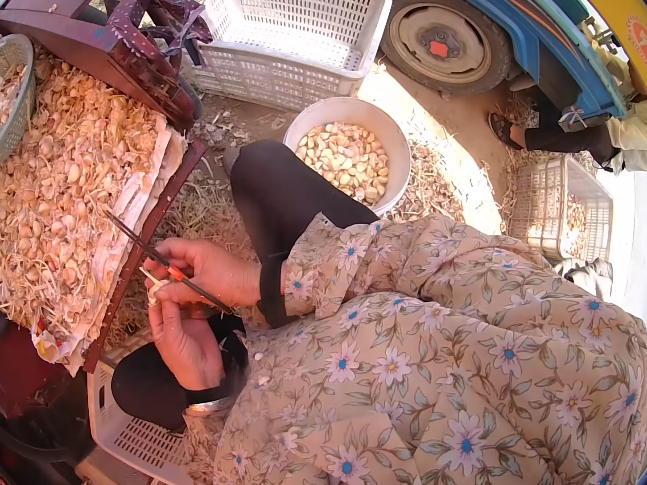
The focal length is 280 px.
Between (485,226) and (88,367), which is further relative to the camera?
(485,226)

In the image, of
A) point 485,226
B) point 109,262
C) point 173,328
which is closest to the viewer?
point 173,328

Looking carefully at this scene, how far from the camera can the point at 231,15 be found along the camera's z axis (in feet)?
2.310

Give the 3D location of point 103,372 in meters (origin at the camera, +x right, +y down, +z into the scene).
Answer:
(-0.510, 0.311, 0.435)

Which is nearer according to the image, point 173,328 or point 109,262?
point 173,328

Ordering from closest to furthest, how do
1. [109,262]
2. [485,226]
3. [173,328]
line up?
[173,328]
[109,262]
[485,226]

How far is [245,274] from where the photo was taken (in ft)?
0.887

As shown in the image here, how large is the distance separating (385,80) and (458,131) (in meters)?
0.330

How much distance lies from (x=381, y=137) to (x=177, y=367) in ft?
2.027

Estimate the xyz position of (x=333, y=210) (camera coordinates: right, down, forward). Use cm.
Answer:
(1.5, -4.3, 37.5)

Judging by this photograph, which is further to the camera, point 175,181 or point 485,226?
point 485,226

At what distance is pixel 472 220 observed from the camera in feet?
2.889

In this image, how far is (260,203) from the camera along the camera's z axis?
1.198 ft

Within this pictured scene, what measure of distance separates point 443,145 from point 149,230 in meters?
0.890

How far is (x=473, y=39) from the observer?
56.0 cm

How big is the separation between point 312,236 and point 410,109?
0.770 meters

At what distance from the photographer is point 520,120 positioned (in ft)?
3.103

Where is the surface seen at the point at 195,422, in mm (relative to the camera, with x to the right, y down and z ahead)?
(-143, 210, 240)

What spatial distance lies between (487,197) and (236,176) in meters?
0.923

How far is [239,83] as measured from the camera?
678mm

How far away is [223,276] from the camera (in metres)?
0.262

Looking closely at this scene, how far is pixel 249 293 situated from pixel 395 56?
36.89 inches

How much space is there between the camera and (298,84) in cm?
60.8
